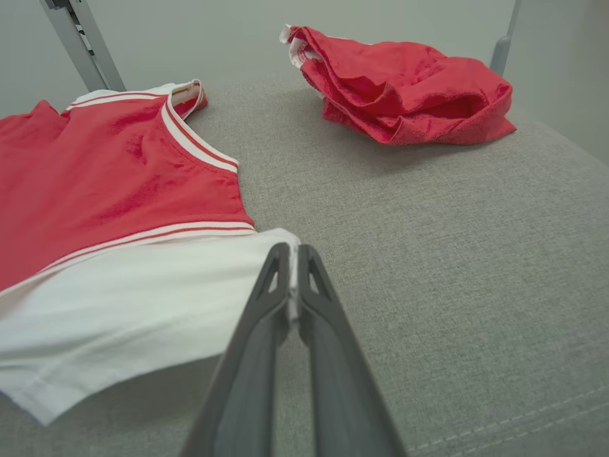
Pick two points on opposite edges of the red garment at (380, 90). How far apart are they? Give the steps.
Real span ~ 15.3 cm
Edge pixels: (307, 80), (508, 109)
Span in pixels = sqrt((508 - 307)**2 + (109 - 80)**2) = 203 px
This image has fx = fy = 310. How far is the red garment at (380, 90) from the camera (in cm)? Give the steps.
Distance from the camera = focal length * real span / span in pixels = 310 * 15.3 / 203 = 23.4 cm
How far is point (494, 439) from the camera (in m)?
0.116
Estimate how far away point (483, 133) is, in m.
0.229
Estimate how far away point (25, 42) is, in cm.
59.3
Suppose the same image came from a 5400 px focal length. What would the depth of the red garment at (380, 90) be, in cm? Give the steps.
Distance from the camera = focal length * real span / span in pixels = 5400 * 15.3 / 203 = 407.0 cm
